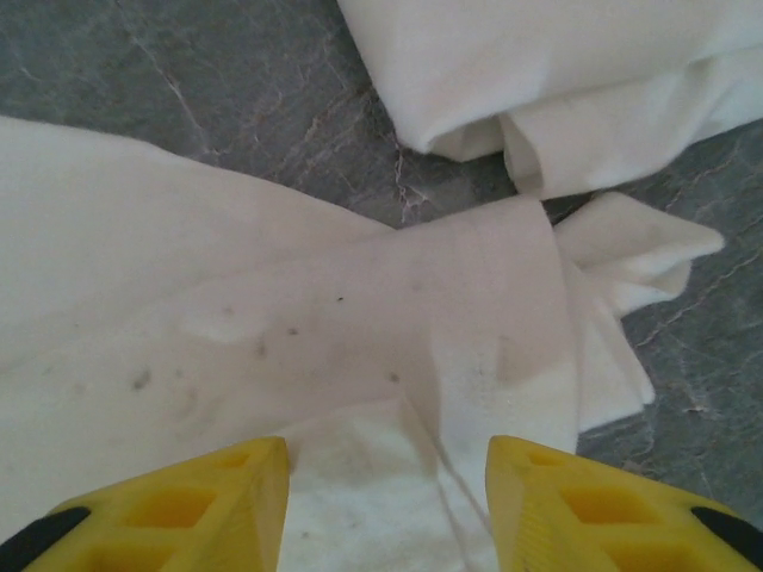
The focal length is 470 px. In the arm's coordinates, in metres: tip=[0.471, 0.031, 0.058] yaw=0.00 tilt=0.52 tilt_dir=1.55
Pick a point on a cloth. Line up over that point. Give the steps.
Cloth: pixel (589, 89)
Where the gripper would land: (387, 438)
Gap right in the picture ≈ 0.049 m
Gap up in the picture ≈ 0.083 m
Picture right, in the arm's axes = (cos(yaw), sin(yaw)) = (cos(0.00), sin(0.00)) = (1.000, 0.000)
Picture up, in the arm's axes = (-sin(yaw), cos(yaw)) = (0.000, 1.000)
Move = gap right * picture right + gap up * picture up = 0.049 * (1.000, 0.000) + 0.083 * (0.000, 1.000) = (0.049, 0.083) m
Target = tip + move = (0.471, 0.031) + (0.049, 0.083) = (0.520, 0.114) m
Distance to move = sqrt(0.049^2 + 0.083^2) = 0.096 m
Lined up to begin with (within 0.02 m)? 0.096 >= 0.02, so no
